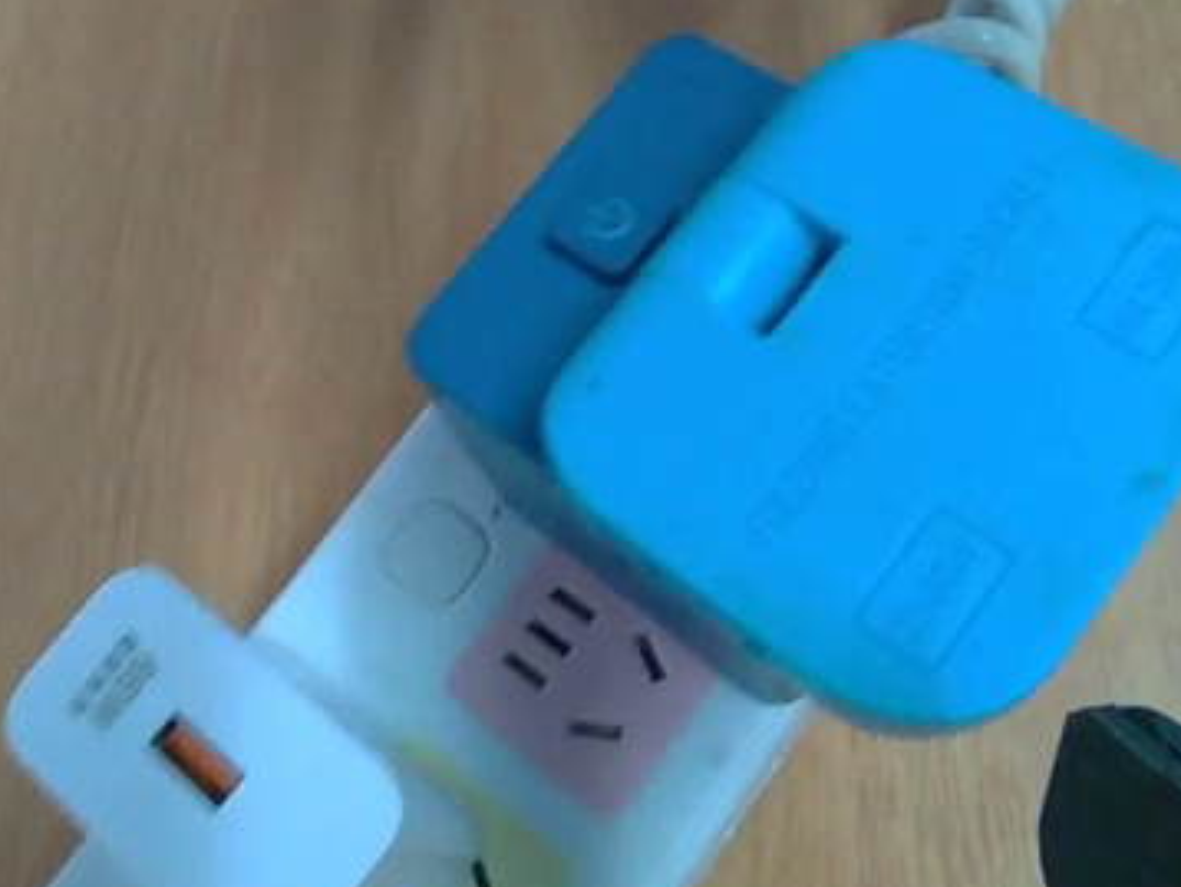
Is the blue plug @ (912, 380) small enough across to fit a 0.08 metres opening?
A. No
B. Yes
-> B
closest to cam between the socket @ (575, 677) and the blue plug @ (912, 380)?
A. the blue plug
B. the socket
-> A
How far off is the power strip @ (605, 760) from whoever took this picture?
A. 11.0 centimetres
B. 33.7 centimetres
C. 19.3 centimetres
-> C
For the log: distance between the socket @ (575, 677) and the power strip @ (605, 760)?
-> 1.3 centimetres.
